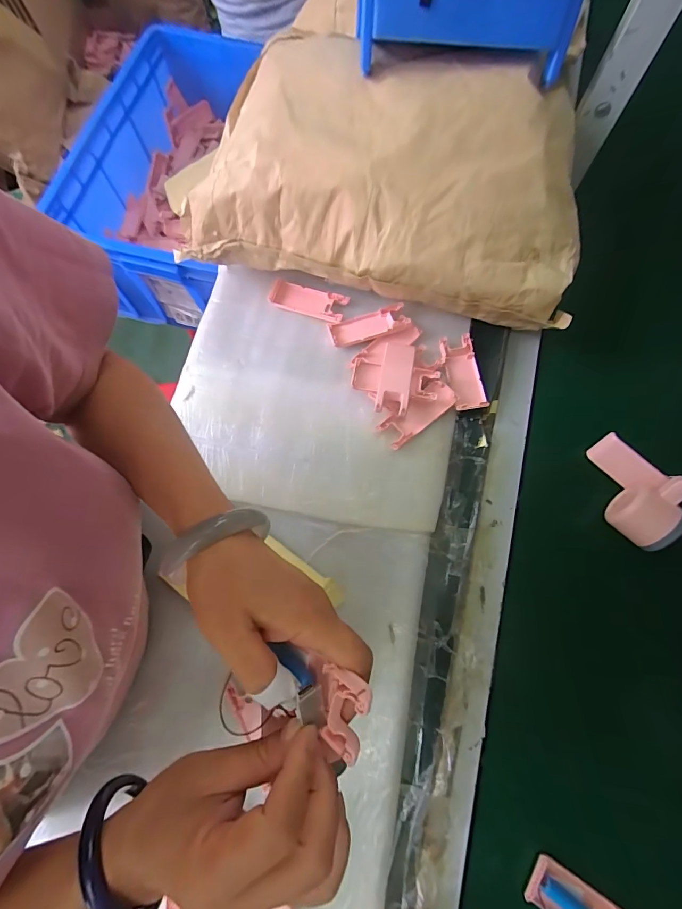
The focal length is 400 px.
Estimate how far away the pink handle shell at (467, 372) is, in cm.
51.0
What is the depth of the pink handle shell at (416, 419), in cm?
49.0
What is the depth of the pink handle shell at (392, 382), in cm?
49.0
